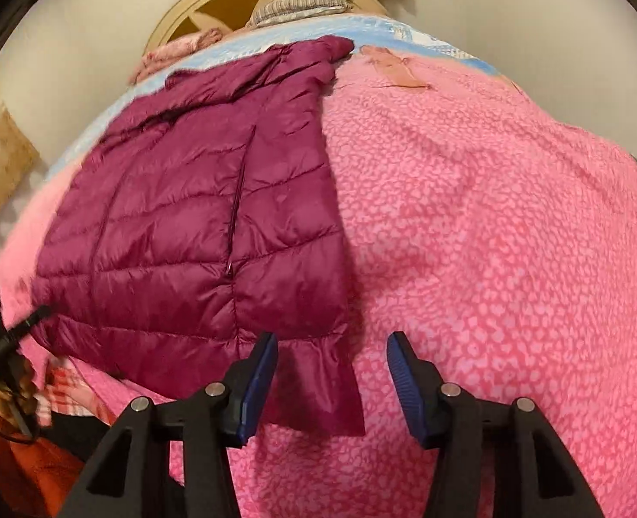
1. How far off is the surface at (x=434, y=203) from whoever took this picture in cm? Round it.
13 cm
2. Do you think the surface at (x=155, y=388) or the surface at (x=446, y=87) is closer to the camera?
the surface at (x=155, y=388)
3. How far from the camera would you say the surface at (x=471, y=226) is in cm? Round it.
12 cm
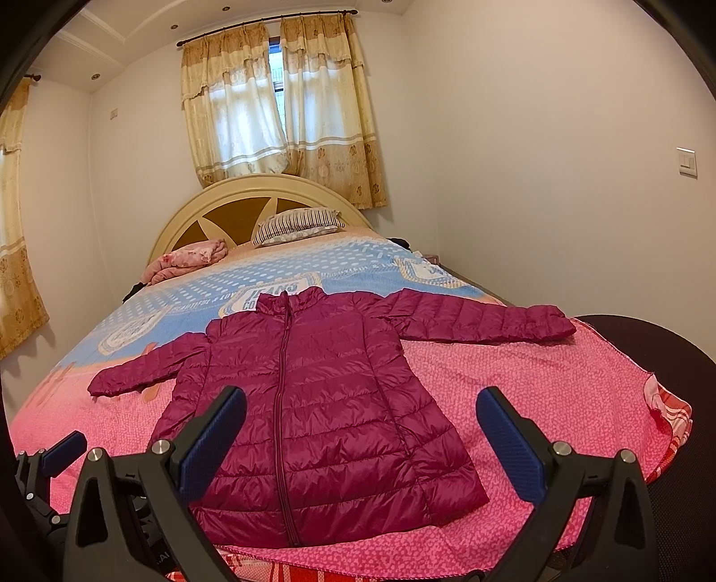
4. How far off is the surface at (x=436, y=488) from whoever took this picture in cm? Round it.
24 cm
5. Do you think the surface at (x=526, y=178) or the surface at (x=191, y=167) is closer to the camera?
the surface at (x=526, y=178)
6. How far from the camera would you say the surface at (x=424, y=205) is in cm? Round it.
211 cm
